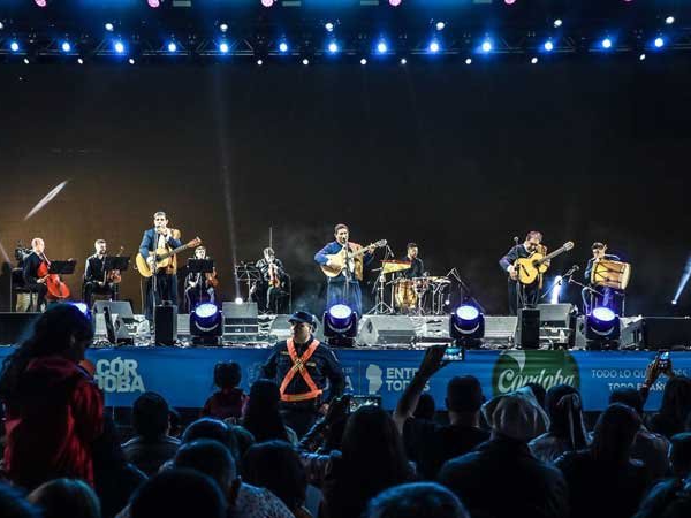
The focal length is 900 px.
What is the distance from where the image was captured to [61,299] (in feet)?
60.5

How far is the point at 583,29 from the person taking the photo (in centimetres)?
1802

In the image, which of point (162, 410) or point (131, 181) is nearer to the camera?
point (162, 410)

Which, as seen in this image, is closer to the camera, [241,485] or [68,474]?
[241,485]

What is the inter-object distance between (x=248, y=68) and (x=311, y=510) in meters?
17.0

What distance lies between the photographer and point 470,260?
2031 centimetres

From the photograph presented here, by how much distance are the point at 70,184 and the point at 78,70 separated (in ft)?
8.64

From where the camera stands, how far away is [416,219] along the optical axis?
20491 millimetres

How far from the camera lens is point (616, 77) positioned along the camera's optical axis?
66.1ft

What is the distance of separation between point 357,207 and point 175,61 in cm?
529

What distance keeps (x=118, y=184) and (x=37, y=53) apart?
3432 millimetres

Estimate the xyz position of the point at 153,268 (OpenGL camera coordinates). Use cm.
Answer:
(-349, -18, -1638)

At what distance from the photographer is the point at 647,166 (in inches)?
793

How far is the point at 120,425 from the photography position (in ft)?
39.4

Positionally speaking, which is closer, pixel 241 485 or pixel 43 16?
pixel 241 485

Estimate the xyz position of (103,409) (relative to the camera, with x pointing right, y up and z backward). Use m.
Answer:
(-1.11, -0.69, -4.10)

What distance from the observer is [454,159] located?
20494 mm

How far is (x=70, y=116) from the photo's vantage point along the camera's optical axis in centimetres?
2069

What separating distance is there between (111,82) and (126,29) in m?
2.71

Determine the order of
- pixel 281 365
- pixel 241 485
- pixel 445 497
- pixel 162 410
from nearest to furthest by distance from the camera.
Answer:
pixel 445 497 < pixel 241 485 < pixel 162 410 < pixel 281 365

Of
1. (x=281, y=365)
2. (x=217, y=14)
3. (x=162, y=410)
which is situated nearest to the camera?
(x=162, y=410)

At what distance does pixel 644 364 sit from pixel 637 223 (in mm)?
8976

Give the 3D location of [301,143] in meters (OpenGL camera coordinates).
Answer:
(-1.02, 2.66, -20.67)
